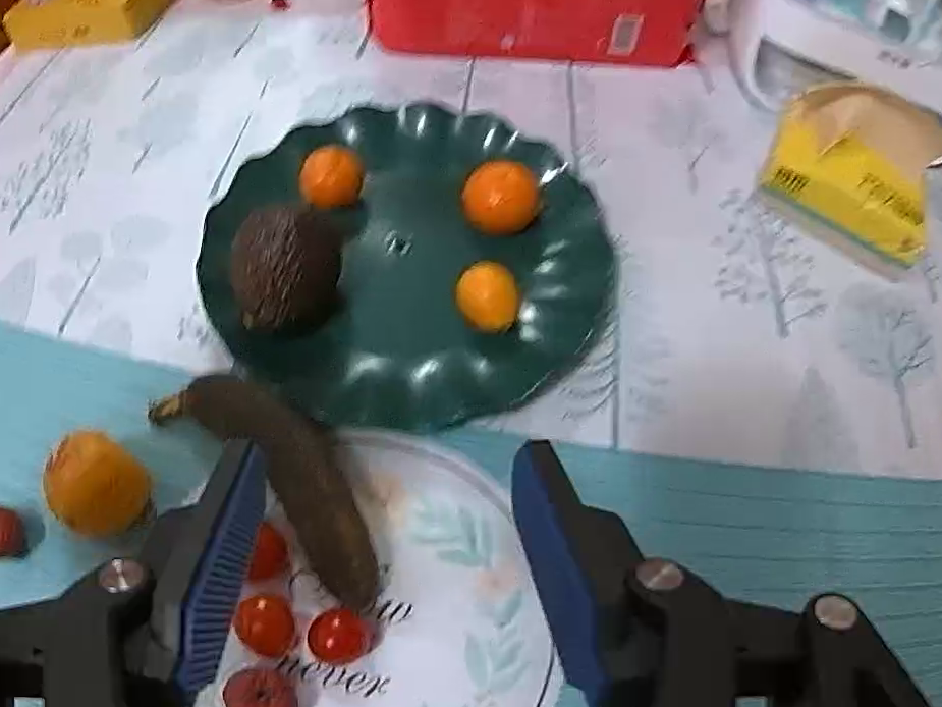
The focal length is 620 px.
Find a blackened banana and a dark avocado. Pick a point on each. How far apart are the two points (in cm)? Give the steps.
Blackened banana: at (289, 469), depth ≈ 27.3 cm
Dark avocado: at (284, 265), depth ≈ 31.4 cm
Gap across the image ≈ 9.4 cm
Depth gap = 31.4 − 27.3 = 4.1 cm
Total distance = √(gap across the image² + depth gap²) = √(9.4² + 4.1²) = 10.3 cm
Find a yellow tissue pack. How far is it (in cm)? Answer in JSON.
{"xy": [849, 199], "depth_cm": 33.7}
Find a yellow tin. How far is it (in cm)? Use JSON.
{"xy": [91, 5], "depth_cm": 54.2}
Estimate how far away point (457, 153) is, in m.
0.42
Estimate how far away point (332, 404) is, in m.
0.30
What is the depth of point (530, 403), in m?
0.32
